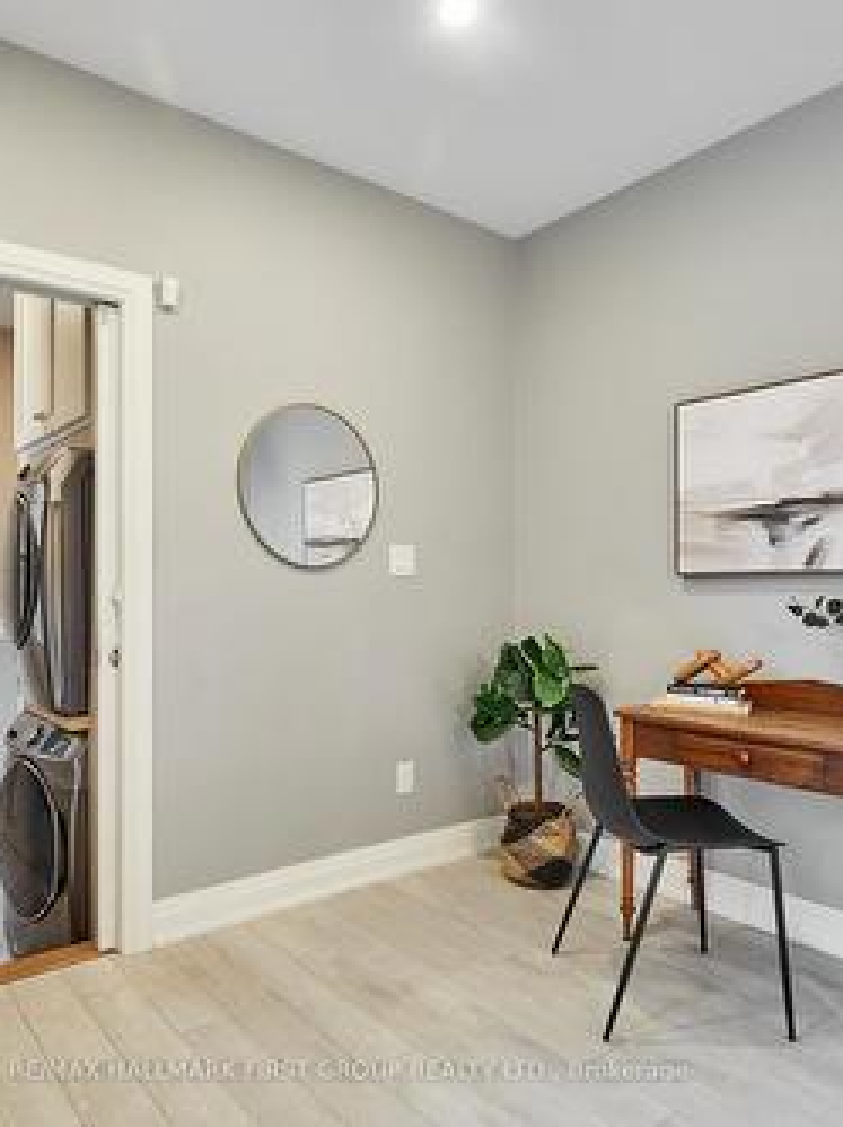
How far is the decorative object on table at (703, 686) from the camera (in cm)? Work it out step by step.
Opposite edges: (656, 702), (750, 702)
Real size ≈ 32.0 cm
Apparent size = 750 - 656 = 94 px
Focal length ≈ 800 px
Depth = focal length × real size / apparent size = 800 × 32.0 / 94 = 272.3 cm
